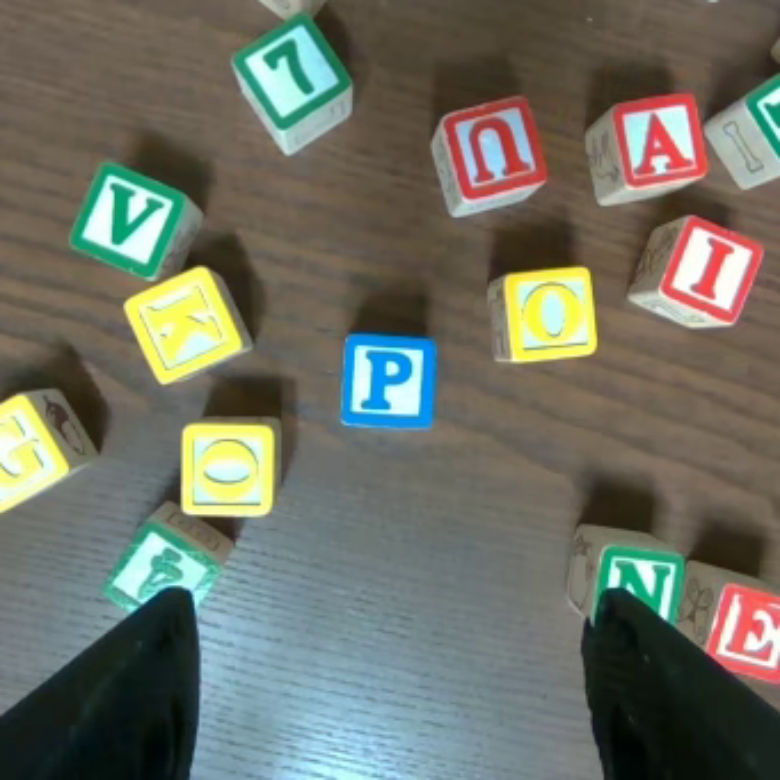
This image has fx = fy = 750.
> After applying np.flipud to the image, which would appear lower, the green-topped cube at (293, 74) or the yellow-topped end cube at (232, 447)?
The green-topped cube
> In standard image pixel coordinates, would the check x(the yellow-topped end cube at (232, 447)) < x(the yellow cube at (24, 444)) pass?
No
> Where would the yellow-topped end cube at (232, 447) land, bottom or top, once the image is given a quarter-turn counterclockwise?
Bottom
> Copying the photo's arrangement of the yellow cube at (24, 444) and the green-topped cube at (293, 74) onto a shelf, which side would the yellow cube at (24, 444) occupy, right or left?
Left
